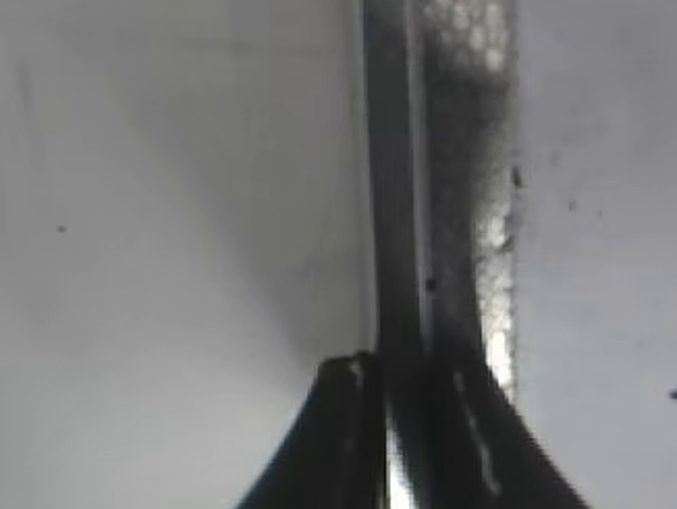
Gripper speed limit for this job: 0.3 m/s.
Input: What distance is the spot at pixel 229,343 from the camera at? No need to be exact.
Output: 123 mm
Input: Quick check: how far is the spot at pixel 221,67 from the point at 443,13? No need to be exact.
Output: 24 mm
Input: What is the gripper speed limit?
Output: The gripper speed limit is 0.3 m/s.
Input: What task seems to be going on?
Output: The gripper seems to be reaching toward or holding the dark strip, though the exact task isn't clear.
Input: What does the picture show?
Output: A blurry close-up shows dark gripper fingers at the bottom edge, in front of a pale surface with a dark vertical strip running down it.
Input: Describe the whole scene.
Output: Two dark gripper fingers come in from the bottom and meet near a dark vertical strip with lighter lines along it. A shiny, mottled band runs along the strip's right side. The surfaces to the left and right are pale grey, with a few small dark specks.
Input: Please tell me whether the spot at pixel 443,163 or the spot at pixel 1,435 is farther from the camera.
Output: the spot at pixel 1,435
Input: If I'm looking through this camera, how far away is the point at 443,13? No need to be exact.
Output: 100 mm
